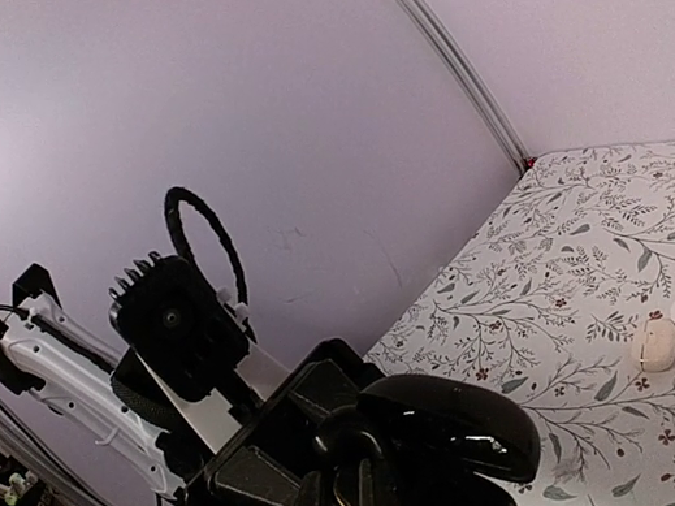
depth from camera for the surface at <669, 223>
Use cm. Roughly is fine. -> 43 cm
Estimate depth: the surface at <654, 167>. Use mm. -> 517 mm
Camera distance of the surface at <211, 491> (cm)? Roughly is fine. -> 15 cm
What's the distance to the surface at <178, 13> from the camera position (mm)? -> 601 mm
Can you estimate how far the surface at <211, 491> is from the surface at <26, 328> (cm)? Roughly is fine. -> 28 cm
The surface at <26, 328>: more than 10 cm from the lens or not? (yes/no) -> yes
